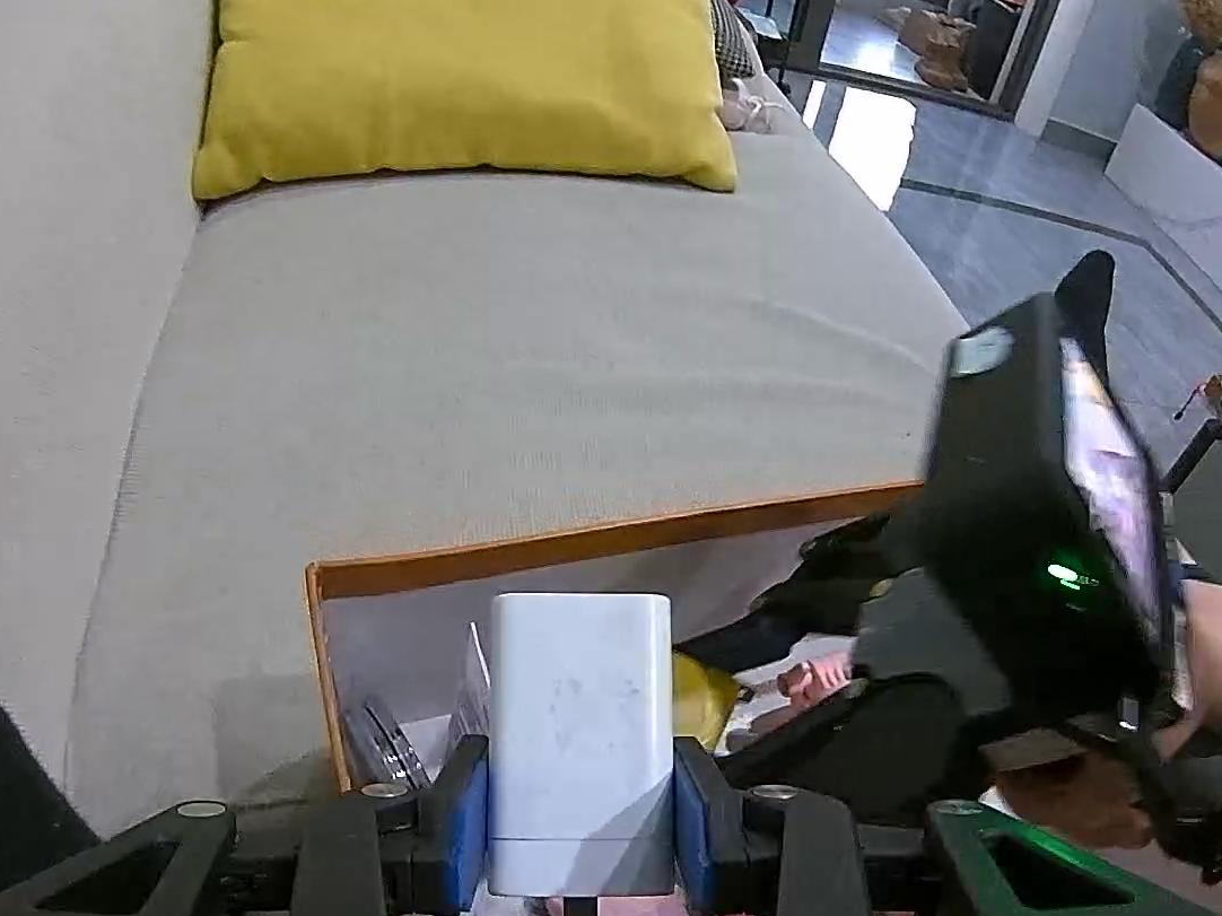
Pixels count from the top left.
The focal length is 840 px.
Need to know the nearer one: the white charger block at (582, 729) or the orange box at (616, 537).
The white charger block

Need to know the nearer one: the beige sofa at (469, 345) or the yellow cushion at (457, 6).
The beige sofa

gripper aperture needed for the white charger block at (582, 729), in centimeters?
2.9 cm

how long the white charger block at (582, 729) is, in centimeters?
4.9 cm

